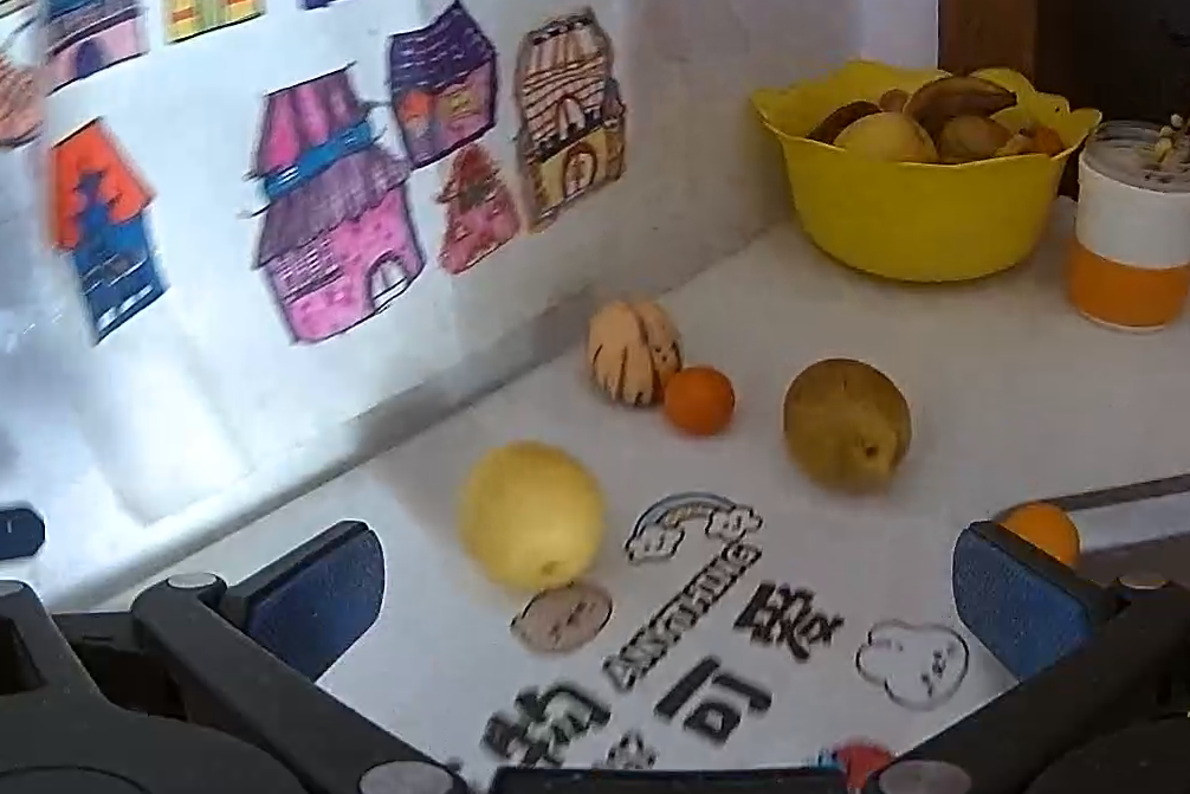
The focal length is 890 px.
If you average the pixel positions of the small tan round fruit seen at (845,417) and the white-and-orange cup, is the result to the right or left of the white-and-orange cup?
left
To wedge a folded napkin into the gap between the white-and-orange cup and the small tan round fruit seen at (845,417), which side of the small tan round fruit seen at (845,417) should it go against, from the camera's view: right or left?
right
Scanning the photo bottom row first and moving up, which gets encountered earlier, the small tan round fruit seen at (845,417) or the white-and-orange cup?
the small tan round fruit
